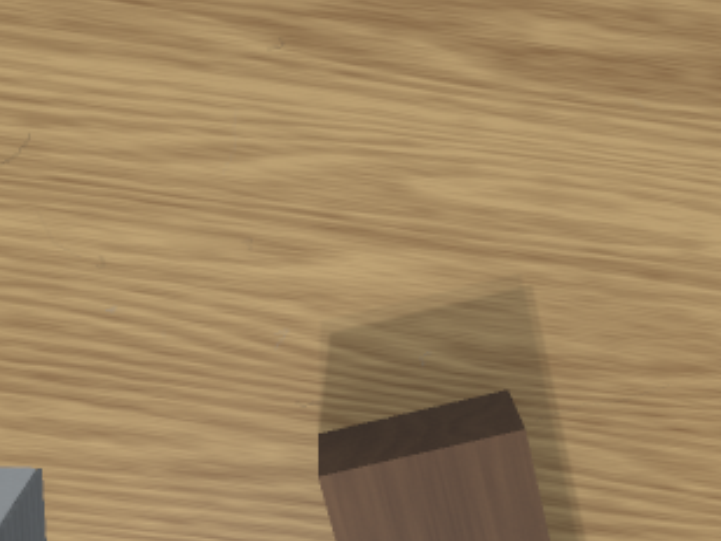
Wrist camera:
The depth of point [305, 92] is 24.3cm.
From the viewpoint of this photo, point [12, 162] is 24.5cm away.
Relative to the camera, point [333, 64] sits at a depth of 24.2cm.
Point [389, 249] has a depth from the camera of 25.3cm.
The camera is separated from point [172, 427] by 26.1cm.
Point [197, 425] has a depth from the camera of 26.1cm.
